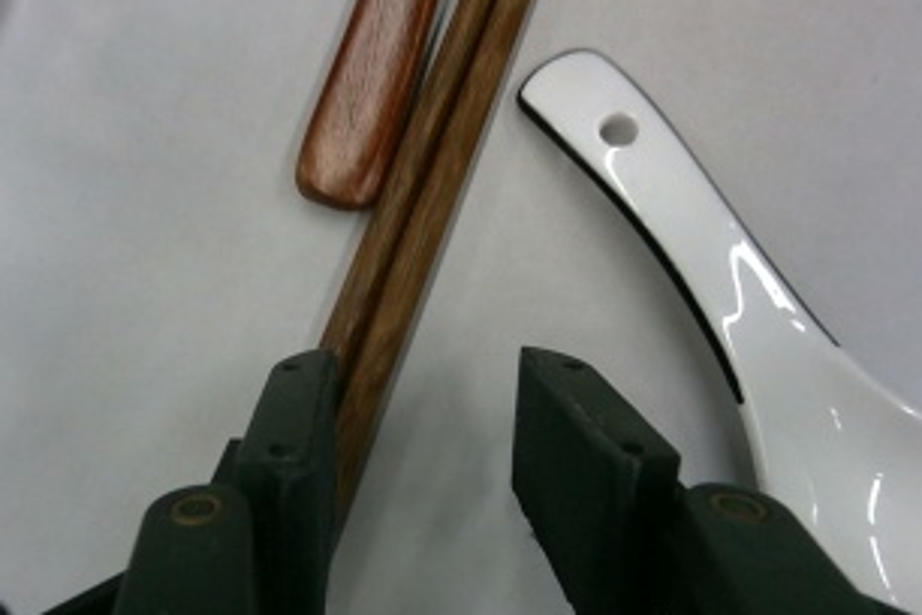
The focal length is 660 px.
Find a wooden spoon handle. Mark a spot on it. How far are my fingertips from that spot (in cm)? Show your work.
Where the fingertips would meet: pixel (428, 399), depth ≈ 11.4 cm
Wooden spoon handle: pixel (363, 107), depth ≈ 11.7 cm
Forward = object depth - fingertip depth = 11.7 - 11.4 = 0.3 cm
Right of the fingertips ≈ -1.1 cm
Down from the fingertips ≈ -5.2 cm
Straight-line distance = sqrt(forward^2 + right^2 + down^2) = sqrt(0.3^2 + (-1.1)^2 + (-5.2)^2) = 5.3 cm
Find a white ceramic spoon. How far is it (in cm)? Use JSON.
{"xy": [899, 495], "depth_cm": 10.6}
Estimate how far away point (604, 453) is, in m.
0.07
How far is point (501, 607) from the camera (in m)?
0.12
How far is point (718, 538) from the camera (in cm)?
6.1
